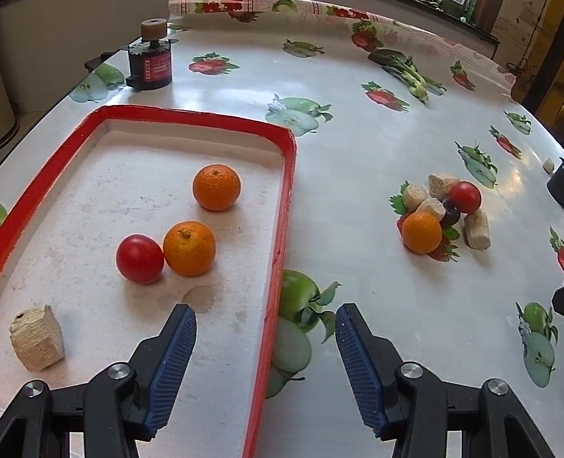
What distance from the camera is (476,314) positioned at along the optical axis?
22.2 centimetres

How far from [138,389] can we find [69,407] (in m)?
0.022

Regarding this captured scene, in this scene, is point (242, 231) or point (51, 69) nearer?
point (242, 231)

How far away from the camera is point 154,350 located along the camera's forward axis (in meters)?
0.084

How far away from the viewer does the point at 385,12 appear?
107.3 cm

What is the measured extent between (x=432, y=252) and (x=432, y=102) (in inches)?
13.85

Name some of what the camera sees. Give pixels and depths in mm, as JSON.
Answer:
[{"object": "beige block", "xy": [37, 338], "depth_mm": 122}, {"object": "red label", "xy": [150, 69], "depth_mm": 328}, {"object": "red-rimmed white tray", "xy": [288, 182], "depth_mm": 240}, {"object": "red tomato", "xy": [140, 259], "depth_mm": 173}]

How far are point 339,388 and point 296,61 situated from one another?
48.0 centimetres

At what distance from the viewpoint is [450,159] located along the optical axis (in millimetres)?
361

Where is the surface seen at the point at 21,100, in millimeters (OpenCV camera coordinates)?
(-1710, -867, 1373)

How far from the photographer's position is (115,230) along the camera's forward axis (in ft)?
0.692

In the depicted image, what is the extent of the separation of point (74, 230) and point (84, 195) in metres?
0.039

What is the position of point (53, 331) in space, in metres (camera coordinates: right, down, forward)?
(-0.132, 0.060, 0.137)

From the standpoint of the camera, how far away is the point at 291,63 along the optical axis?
0.456 metres

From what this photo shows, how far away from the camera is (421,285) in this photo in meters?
0.232

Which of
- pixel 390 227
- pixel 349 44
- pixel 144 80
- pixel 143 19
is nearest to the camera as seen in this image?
pixel 390 227

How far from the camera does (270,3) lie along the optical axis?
0.467m

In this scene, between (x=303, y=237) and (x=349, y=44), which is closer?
(x=303, y=237)
